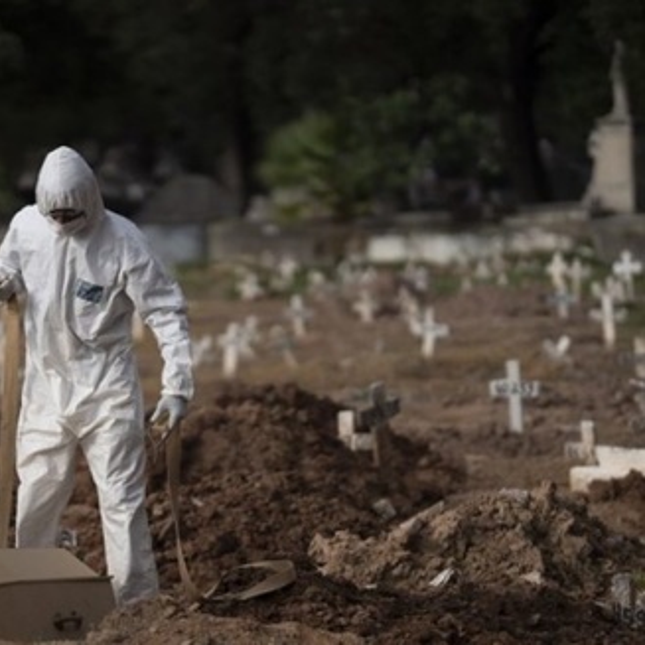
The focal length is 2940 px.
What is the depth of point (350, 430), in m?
17.375
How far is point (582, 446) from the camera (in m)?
18.031
